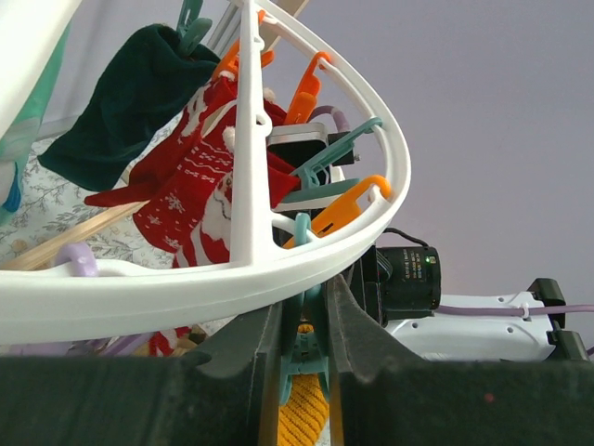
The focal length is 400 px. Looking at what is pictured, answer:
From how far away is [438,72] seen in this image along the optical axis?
688 millimetres

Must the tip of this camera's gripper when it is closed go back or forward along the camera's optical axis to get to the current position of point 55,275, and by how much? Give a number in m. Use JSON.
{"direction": "back", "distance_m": 0.061}

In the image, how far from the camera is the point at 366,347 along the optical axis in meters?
0.077

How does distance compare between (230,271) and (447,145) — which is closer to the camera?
(230,271)

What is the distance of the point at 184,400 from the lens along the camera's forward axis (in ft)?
0.115

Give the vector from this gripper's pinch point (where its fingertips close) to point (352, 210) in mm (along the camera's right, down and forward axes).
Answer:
(22, -26, 37)

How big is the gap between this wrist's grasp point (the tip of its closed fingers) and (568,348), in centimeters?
34.5

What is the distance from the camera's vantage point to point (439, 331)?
1.261ft

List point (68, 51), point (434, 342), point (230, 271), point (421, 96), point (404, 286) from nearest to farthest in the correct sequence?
point (230, 271) < point (404, 286) < point (434, 342) < point (68, 51) < point (421, 96)

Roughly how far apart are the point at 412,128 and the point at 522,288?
0.397 metres

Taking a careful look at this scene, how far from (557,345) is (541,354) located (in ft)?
0.056

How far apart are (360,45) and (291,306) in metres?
0.707

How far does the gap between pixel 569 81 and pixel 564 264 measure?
340 mm

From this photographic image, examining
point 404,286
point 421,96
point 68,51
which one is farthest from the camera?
point 421,96

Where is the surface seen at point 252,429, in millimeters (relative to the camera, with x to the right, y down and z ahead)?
(-7, 31, 59)

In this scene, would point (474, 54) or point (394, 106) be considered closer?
point (474, 54)

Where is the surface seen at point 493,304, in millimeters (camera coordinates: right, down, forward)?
(201, 83, 396)

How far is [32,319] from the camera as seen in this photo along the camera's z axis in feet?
0.285

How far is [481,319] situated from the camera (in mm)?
392

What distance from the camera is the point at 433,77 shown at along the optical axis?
2.278 ft

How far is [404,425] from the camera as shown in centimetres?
3.4

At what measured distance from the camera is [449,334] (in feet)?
1.262

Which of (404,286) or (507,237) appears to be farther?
(507,237)

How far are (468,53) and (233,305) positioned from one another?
695 millimetres

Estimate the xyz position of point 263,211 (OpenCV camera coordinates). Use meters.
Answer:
(-0.011, -0.004, 0.128)

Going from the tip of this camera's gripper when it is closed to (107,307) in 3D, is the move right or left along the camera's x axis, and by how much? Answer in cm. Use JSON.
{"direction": "left", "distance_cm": 4.7}

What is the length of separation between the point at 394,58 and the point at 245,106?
2.040 ft
